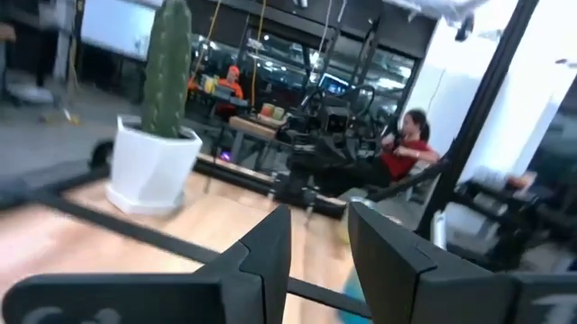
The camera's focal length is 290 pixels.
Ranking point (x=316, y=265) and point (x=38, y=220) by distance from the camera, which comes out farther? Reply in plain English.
Looks like point (x=316, y=265).
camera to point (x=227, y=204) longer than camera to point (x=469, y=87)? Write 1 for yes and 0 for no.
0
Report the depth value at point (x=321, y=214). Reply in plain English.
That's 77.7 centimetres.
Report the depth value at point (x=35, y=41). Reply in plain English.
That's 347.2 centimetres.
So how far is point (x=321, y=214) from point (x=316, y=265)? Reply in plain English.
26.2 centimetres or so.
